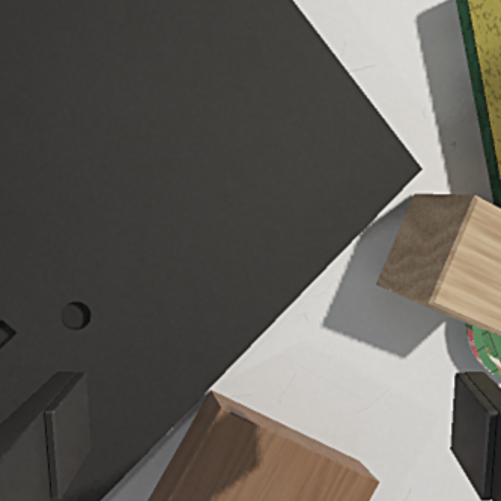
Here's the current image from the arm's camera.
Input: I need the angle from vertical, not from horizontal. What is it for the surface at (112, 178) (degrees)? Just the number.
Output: 90
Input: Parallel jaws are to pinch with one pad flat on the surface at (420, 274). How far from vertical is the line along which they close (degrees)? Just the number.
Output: 90
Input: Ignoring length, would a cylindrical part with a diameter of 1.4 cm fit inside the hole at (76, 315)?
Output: no
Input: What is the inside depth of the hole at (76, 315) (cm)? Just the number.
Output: 0.4
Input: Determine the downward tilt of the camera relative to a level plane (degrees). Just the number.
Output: 73
